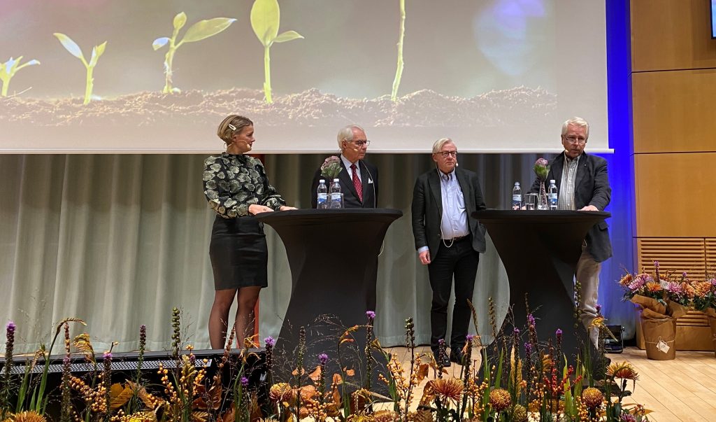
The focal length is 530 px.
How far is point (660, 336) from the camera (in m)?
3.34
